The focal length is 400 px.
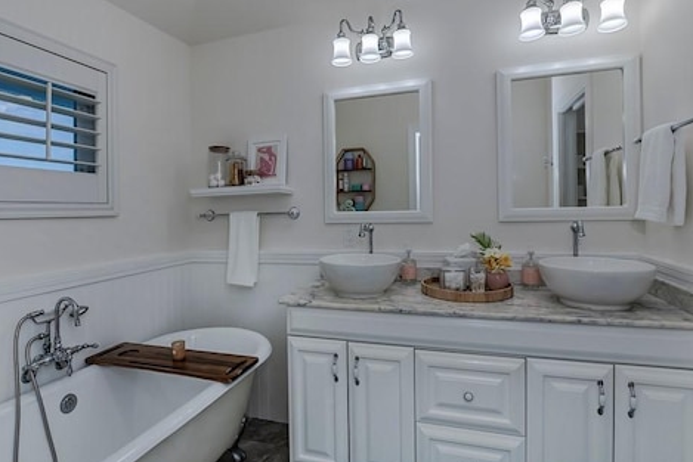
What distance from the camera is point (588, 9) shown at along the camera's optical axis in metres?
2.05

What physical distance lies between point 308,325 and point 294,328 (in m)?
0.07

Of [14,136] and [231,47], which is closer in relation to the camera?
[14,136]

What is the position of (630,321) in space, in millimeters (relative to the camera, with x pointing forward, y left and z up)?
(1471, -946, -305)

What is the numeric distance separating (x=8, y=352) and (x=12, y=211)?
0.57 meters

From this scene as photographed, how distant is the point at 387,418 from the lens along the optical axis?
169 cm

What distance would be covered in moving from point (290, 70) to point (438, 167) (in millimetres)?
1054

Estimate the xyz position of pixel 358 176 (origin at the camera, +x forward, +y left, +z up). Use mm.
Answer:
(2295, -53, 311)

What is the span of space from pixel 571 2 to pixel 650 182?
0.88 meters

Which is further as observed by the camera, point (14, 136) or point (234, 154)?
point (234, 154)

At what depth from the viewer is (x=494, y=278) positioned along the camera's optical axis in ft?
6.17

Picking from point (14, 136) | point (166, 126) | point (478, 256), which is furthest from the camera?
point (166, 126)

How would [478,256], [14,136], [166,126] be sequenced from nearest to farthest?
[14,136] < [478,256] < [166,126]

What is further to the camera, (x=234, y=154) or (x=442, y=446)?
(x=234, y=154)

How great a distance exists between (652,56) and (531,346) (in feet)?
4.57

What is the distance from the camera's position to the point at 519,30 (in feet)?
6.89

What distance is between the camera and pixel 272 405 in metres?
2.43

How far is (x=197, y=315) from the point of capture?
2.55 meters

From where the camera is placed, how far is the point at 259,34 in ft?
8.00

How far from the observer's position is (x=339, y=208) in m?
2.32

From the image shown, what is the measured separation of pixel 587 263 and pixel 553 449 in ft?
2.61

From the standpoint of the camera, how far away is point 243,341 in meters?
2.14

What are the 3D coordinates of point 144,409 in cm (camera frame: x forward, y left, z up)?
(189, 101, -89)
